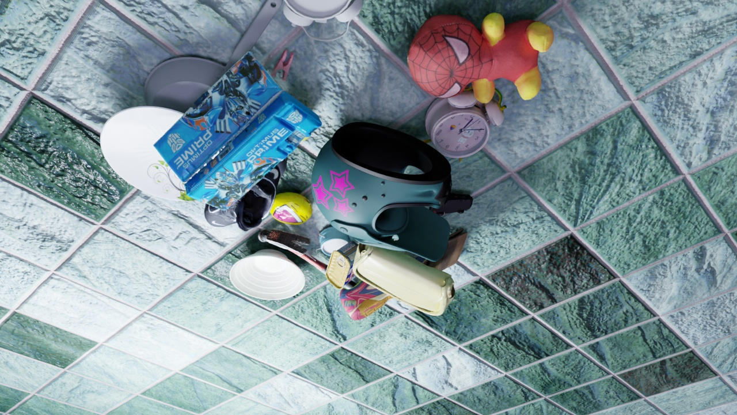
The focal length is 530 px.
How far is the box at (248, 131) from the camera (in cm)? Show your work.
Edges: (184, 197), (289, 94)
Physical size ≈ 24.1 cm
Size in the image = √((289 − 184)² + (197 − 94)²) = 147 px
Depth = focal length × physical size ÷ size in the image = 530 × 24.1 ÷ 147 = 86.9 cm
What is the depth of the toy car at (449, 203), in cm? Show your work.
Edges: (429, 208), (472, 203)
Physical size ≈ 9.0 cm
Size in the image = √((472 − 429)² + (208 − 203)²) = 43 px
Depth = focal length × physical size ÷ size in the image = 530 × 9.0 ÷ 43 = 110.9 cm
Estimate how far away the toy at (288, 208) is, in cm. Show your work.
Edges: (270, 209), (312, 209)
Physical size ≈ 8.9 cm
Size in the image = 312 − 270 = 42 px
Depth = focal length × physical size ÷ size in the image = 530 × 8.9 ÷ 42 = 112.3 cm
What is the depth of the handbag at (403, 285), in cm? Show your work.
Edges: (355, 254), (452, 300)
Physical size ≈ 22.2 cm
Size in the image = √((452 − 355)² + (300 − 254)²) = 107 px
Depth = focal length × physical size ÷ size in the image = 530 × 22.2 ÷ 107 = 110.0 cm
